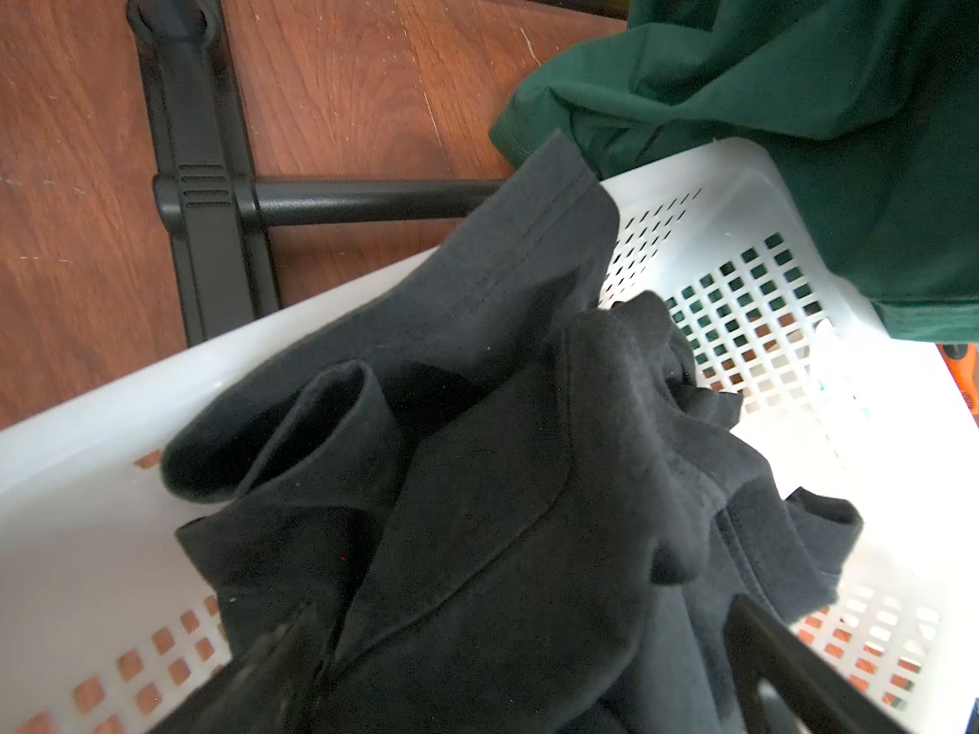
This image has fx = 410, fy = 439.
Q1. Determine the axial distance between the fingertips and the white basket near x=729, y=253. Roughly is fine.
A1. About 19 centimeters, forward only.

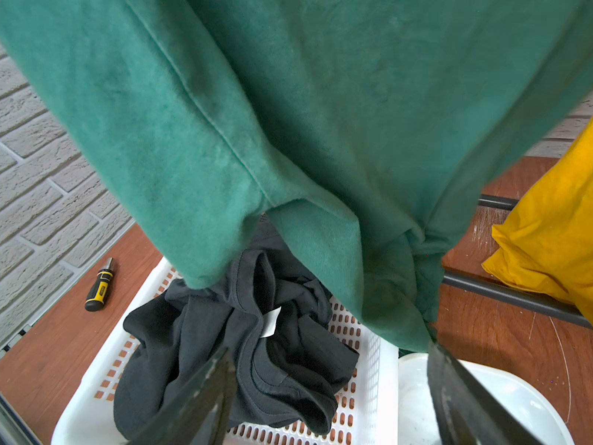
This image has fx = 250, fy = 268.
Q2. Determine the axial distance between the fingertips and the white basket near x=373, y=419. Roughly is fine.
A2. About 7 centimeters, forward only.

